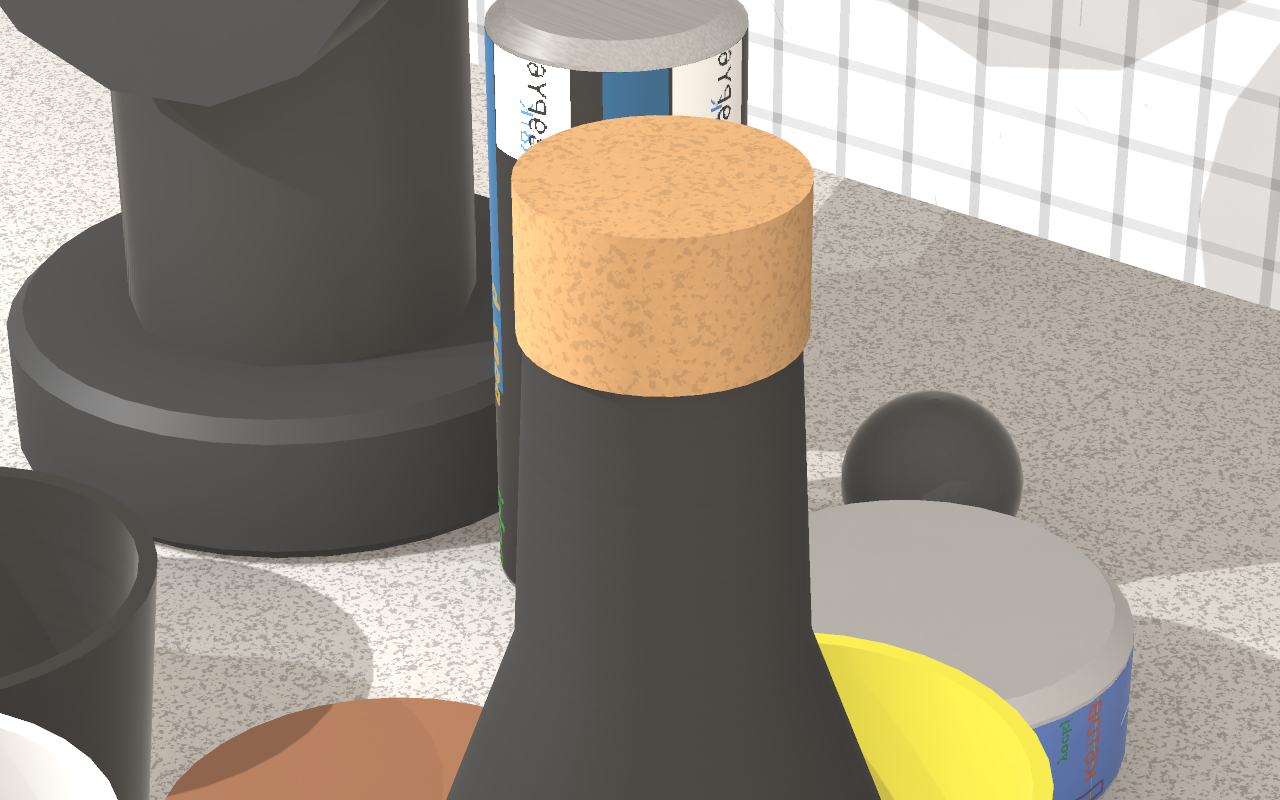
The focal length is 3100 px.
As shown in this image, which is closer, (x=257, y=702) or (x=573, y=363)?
(x=573, y=363)

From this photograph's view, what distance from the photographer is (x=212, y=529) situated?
2.244 ft

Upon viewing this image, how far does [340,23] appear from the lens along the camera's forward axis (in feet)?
2.055

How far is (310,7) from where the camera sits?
2.058 feet

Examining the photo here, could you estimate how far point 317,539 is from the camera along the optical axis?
2.244 feet

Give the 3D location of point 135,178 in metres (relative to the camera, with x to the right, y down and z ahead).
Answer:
(-0.113, -0.049, 0.693)

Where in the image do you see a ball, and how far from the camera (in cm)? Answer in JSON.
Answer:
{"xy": [933, 454], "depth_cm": 66.0}

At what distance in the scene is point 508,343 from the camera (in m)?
0.643

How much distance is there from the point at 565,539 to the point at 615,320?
0.027 m

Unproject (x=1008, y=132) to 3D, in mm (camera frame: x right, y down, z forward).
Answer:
(119, -87, 1005)

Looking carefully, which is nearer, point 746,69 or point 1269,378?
point 746,69

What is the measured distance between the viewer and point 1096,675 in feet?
1.926

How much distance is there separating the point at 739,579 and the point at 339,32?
0.343m

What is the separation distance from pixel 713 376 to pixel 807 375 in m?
0.465

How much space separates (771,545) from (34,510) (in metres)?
0.232

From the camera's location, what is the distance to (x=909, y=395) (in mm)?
675

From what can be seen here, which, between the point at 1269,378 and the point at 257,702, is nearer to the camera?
the point at 257,702

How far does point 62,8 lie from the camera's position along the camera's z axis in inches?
25.60
